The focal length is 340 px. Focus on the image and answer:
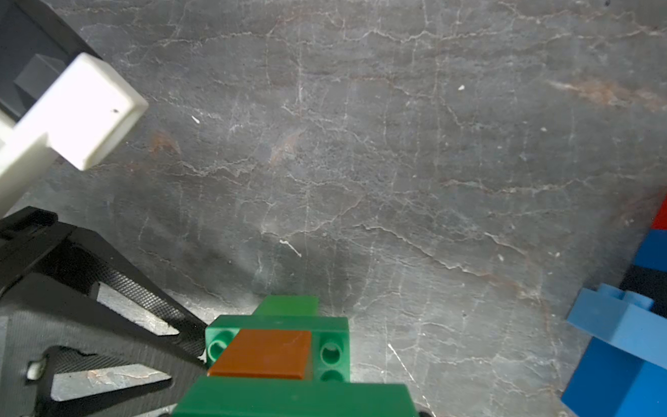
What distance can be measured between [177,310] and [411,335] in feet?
0.427

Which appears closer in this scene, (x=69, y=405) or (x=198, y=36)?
(x=69, y=405)

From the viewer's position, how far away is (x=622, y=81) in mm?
195

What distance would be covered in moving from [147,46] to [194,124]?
0.053 metres

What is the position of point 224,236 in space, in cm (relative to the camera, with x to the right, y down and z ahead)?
(-6.7, 1.6, 19.9)

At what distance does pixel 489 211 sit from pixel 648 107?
8.7 centimetres

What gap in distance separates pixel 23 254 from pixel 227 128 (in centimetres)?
11.6

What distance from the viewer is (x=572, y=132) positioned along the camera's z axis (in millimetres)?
195

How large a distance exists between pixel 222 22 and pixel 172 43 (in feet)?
0.107

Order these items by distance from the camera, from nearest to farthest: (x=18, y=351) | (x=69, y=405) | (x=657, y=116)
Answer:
(x=18, y=351), (x=69, y=405), (x=657, y=116)

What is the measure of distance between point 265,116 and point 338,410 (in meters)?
0.156

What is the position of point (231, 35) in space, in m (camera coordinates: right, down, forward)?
(-0.060, -0.093, 0.198)

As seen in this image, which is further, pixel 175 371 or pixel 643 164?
pixel 643 164

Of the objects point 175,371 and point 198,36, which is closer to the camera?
point 175,371

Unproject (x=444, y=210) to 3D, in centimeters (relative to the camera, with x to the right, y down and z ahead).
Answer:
(6.0, 0.2, 19.7)

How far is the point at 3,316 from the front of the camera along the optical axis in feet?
0.301

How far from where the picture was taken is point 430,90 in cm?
19.7

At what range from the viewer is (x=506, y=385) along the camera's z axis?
0.196 metres

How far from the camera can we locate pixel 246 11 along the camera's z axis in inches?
7.80

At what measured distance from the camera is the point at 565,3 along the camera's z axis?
195 mm

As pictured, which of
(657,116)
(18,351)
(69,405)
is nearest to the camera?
(18,351)

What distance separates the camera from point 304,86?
0.198 metres

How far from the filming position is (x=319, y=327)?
14.5 cm
